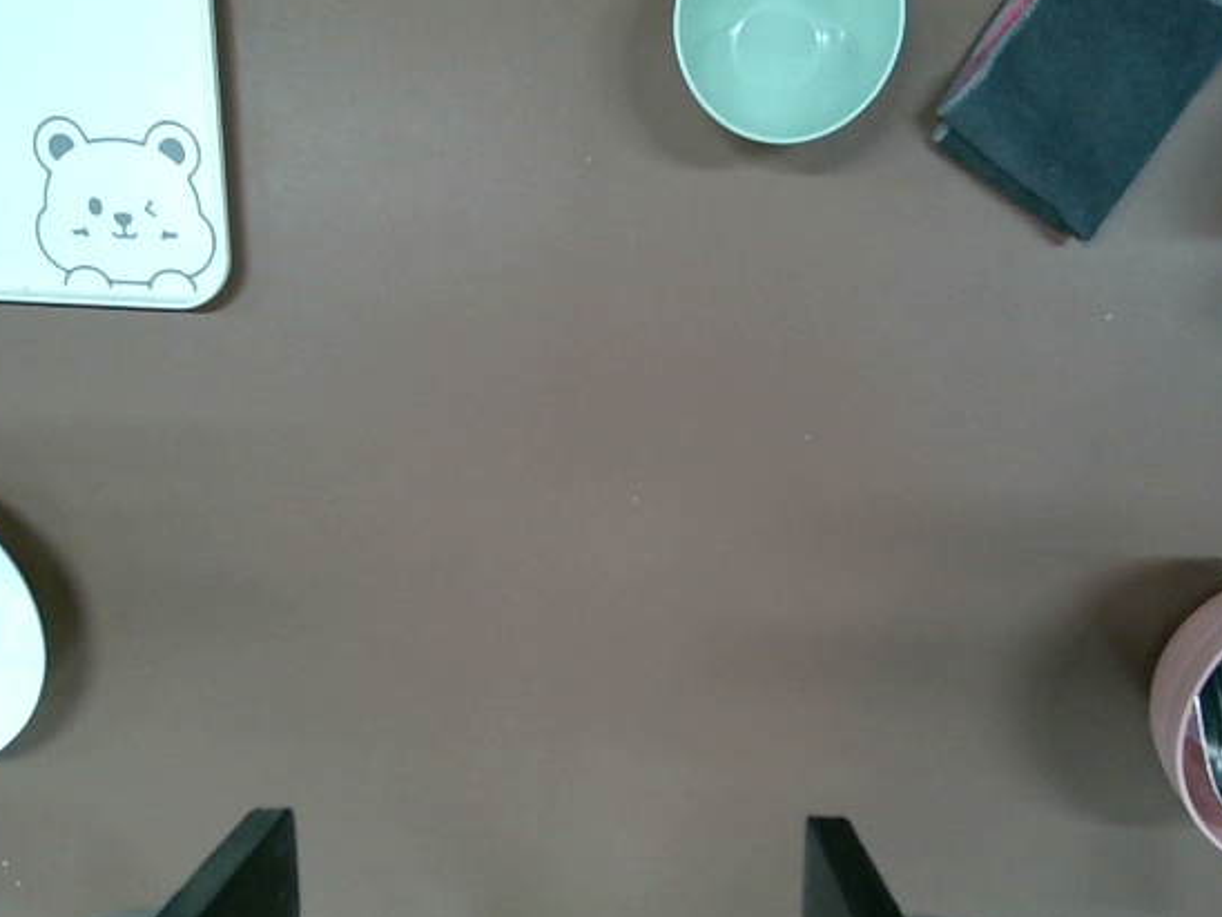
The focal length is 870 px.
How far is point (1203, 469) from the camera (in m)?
0.55
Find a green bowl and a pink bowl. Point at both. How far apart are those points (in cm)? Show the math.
Green bowl: pixel (783, 61), depth ≈ 48.9 cm
Pink bowl: pixel (1220, 623), depth ≈ 50.1 cm
Gap in the image plane ≈ 41.3 cm
Depth gap = 50.1 − 48.9 = 1.2 cm
Distance = √(gap in the image plane² + depth gap²) = √(41.3² + 1.2²) = 41.3 cm
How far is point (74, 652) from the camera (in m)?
0.62
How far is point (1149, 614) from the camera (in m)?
0.57
